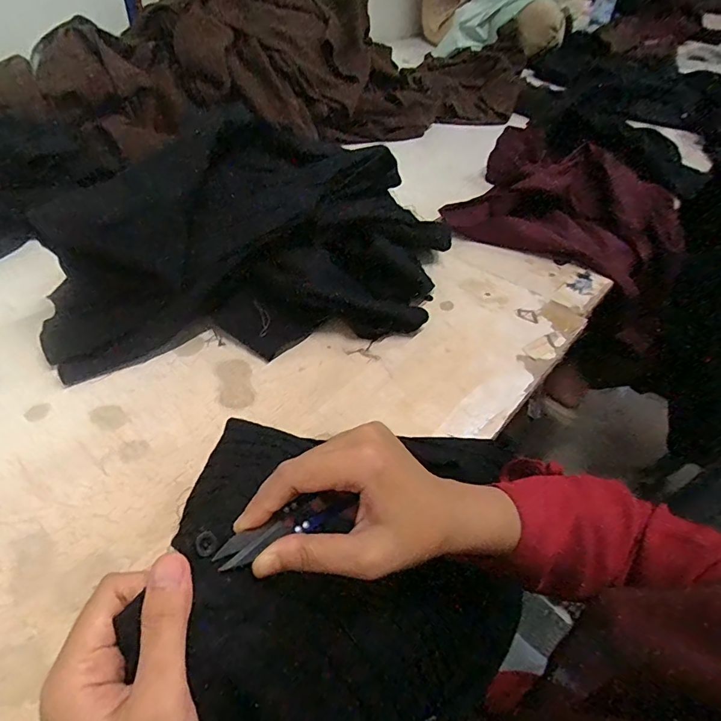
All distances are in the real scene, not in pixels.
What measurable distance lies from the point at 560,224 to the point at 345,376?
49.5cm

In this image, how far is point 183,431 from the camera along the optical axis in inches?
18.26

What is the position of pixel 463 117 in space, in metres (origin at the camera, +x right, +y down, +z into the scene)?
(0.255, -0.601, 1.160)

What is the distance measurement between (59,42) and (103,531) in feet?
2.712

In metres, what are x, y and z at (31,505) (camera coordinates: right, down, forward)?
(-0.280, 0.124, 0.400)

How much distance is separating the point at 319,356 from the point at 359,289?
10.0 centimetres

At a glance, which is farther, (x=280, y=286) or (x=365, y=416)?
(x=280, y=286)

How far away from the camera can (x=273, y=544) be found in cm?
23.0

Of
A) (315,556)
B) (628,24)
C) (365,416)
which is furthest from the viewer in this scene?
(628,24)

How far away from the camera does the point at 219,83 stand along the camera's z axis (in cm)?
88.1

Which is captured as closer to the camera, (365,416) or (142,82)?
(365,416)

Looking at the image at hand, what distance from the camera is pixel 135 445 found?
44.9 cm

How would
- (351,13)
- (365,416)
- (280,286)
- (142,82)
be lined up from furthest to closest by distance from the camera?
1. (351,13)
2. (142,82)
3. (280,286)
4. (365,416)

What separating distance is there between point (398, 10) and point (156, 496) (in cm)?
183.6

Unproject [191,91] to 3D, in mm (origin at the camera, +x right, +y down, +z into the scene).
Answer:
(-322, -514, 895)

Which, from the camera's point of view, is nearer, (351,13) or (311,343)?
(311,343)

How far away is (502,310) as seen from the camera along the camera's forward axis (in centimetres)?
62.5

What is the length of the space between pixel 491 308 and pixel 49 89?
76.0 centimetres

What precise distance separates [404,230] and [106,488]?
0.479 m

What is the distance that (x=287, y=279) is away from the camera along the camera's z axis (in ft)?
1.841

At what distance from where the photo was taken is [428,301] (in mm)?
631

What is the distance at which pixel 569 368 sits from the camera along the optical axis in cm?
99.2

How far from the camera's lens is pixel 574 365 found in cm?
97.9
